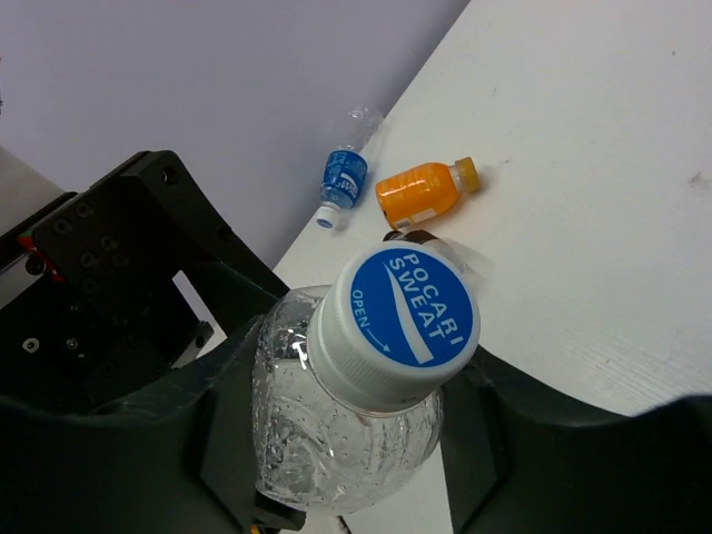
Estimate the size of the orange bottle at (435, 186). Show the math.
Physical size ≈ 11.5 cm
Endpoints: (381, 209), (475, 171)
Size in the image = sqrt((475 - 381)^2 + (209 - 171)^2) = 101 px
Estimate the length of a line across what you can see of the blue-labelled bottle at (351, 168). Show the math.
Physical size ≈ 6.2 cm
Endpoints: (326, 161), (366, 172)
Size in the image = sqrt((366 - 326)^2 + (172 - 161)^2) = 41 px
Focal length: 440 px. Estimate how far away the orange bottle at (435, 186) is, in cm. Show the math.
Distance from the camera = focal length * physical size / size in the image = 440 * 11.5 / 101 = 50.1 cm
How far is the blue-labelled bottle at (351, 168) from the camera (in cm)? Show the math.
Distance from the camera = focal length * physical size / size in the image = 440 * 6.2 / 41 = 66.5 cm
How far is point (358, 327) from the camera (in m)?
0.093
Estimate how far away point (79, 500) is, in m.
0.051
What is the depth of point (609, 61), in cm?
48.3
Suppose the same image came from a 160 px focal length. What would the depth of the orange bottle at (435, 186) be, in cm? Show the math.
Distance from the camera = focal length * physical size / size in the image = 160 * 11.5 / 101 = 18.2 cm
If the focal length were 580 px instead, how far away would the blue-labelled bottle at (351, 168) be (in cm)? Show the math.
Distance from the camera = focal length * physical size / size in the image = 580 * 6.2 / 41 = 87.7 cm
